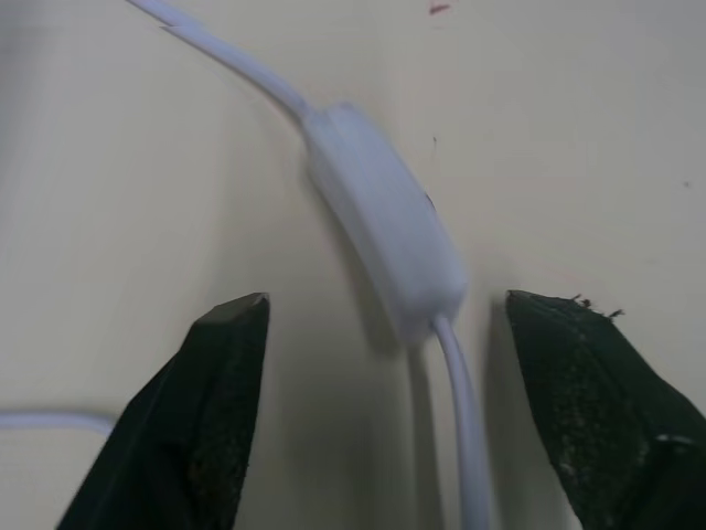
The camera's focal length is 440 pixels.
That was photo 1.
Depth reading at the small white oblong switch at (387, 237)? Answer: 9.1 centimetres.
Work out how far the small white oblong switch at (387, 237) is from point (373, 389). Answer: 3.5 centimetres.
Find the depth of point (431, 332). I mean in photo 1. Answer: 9.5 centimetres.
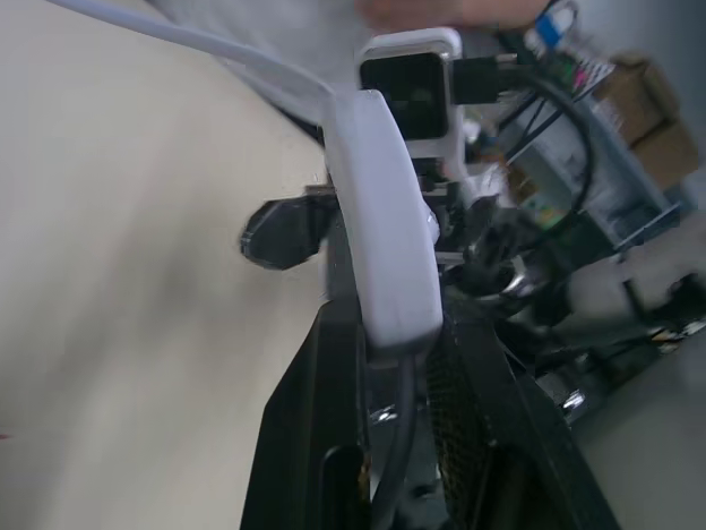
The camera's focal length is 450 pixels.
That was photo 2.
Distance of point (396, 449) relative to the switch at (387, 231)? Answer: 4.1 centimetres.
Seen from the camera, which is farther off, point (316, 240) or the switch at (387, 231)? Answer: Point (316, 240).
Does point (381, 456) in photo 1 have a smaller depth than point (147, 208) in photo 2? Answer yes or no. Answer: Yes.
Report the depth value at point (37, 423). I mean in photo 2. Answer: 18.9 centimetres.
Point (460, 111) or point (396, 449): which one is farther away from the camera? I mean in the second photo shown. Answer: Point (460, 111).
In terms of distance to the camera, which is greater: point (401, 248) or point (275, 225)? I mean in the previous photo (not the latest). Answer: Point (275, 225).
